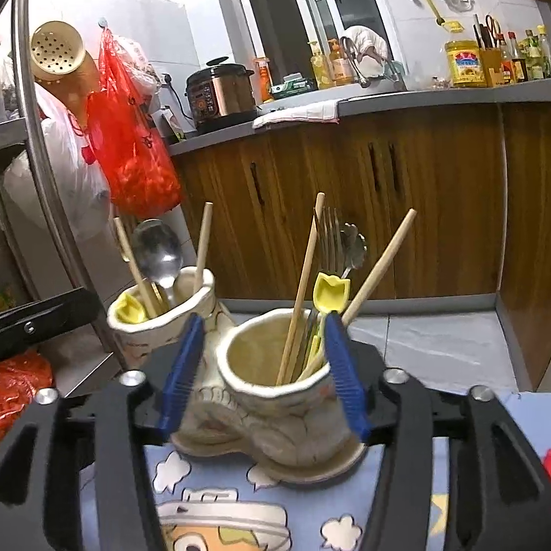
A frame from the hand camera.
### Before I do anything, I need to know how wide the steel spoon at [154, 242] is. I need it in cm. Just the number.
3.5

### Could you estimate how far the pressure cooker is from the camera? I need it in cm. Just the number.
105.1

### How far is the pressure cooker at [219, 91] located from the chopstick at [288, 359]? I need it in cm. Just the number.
110.2

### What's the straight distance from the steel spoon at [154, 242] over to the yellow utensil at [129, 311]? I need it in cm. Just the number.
5.6

